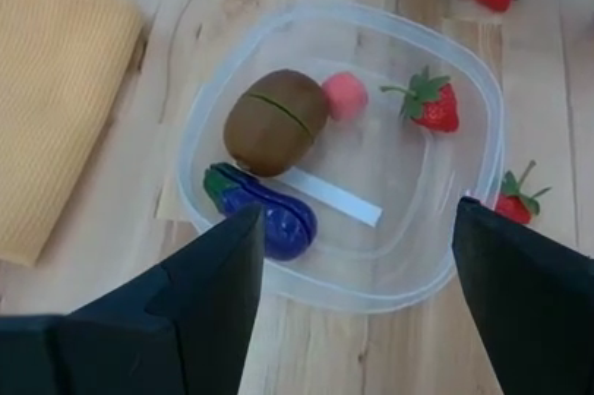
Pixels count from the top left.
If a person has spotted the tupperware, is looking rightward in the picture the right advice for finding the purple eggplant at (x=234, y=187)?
No.
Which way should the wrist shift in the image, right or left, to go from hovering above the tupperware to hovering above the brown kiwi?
Left.
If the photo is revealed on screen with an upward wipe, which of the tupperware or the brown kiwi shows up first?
The tupperware.
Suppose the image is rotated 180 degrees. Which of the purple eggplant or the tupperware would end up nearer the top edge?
The tupperware.
